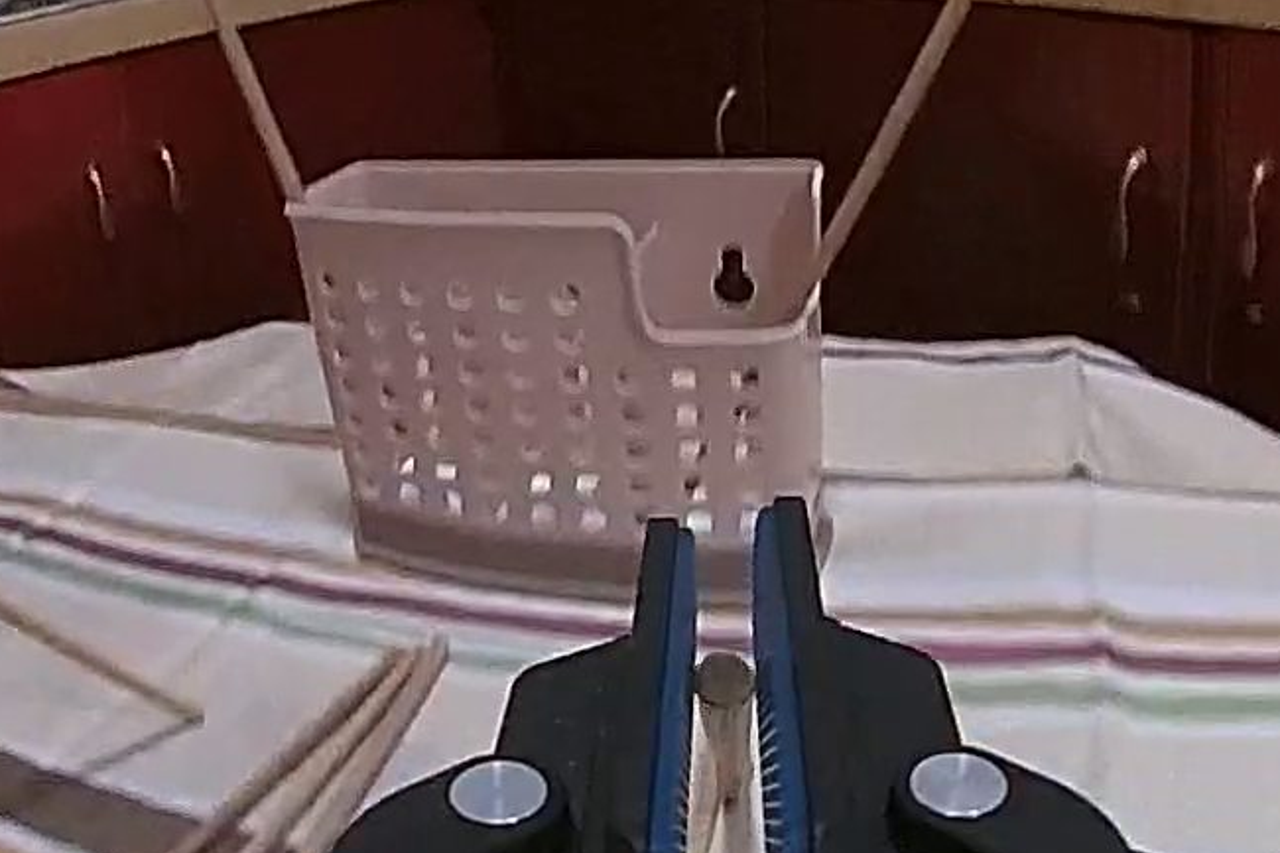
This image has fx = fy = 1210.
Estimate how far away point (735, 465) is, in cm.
40.4
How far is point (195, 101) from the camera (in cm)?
95.5
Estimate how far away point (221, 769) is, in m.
0.341
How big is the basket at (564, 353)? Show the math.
Actual size ≈ 15.8 cm
Opposite edges: (554, 161), (556, 589)
Size in the image = √((556 - 554)² + (589 - 161)²) = 428 px
